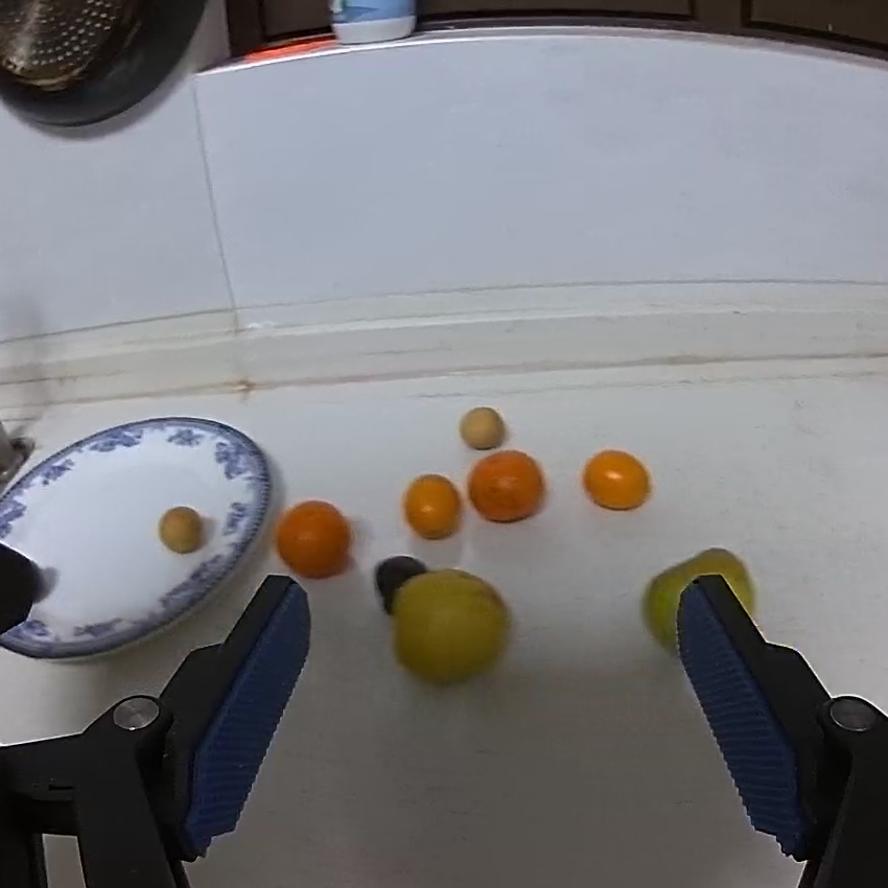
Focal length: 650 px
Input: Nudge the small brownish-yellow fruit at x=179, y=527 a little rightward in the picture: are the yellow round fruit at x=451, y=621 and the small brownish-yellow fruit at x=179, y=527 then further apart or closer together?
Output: closer together
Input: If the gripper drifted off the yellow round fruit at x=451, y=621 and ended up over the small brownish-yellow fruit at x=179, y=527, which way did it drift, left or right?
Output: left
